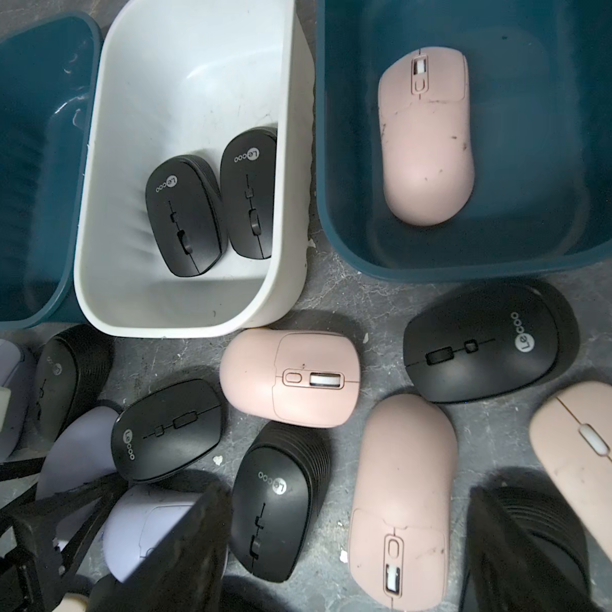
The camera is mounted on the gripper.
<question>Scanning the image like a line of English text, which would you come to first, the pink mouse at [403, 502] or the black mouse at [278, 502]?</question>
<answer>the black mouse</answer>
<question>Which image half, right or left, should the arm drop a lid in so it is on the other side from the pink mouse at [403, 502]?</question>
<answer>left</answer>
